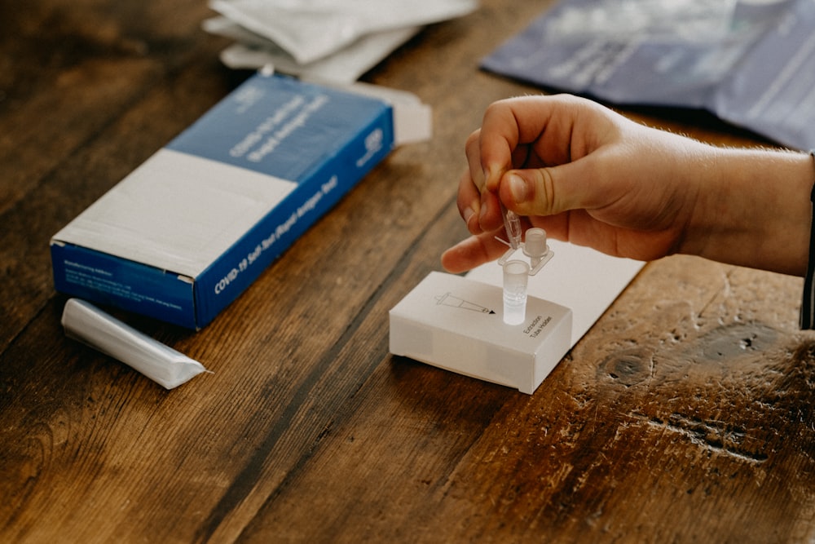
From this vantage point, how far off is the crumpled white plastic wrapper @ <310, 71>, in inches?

30.9 inches.

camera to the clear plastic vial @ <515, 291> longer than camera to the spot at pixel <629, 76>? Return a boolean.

False

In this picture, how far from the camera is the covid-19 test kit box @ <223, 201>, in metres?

0.641 metres.

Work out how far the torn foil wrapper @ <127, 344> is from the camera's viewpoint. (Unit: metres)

0.589 metres.

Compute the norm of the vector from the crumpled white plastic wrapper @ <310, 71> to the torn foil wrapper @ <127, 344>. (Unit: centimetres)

24.7 centimetres.

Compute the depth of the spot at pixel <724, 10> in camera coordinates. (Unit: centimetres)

83.0 centimetres.

